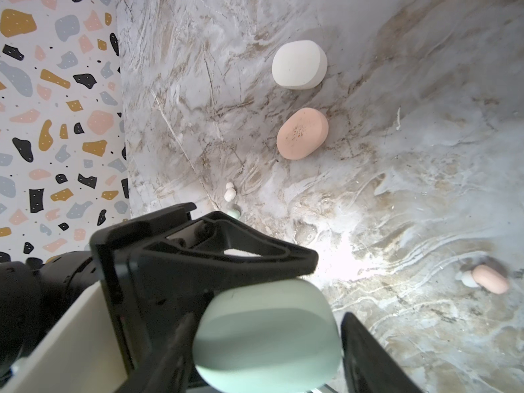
the move from the closed pink case seen at column 301, row 133 to the mint green charging case seen at column 265, row 336 in camera left/right, up/down, forward/back?

left 3.6 cm, down 11.2 cm and back 15.5 cm

Compared with 12 cm, is the closed pink case seen at column 301, row 133 narrower? Yes or no?

yes

To get the mint green charging case seen at column 265, row 336 over to the closed white case seen at column 299, row 64, would it have to move closer to the camera or farther from the camera?

farther

Which vertical direction in the frame gets the closed white case seen at column 299, row 64 over to the closed pink case seen at column 301, row 133?

down

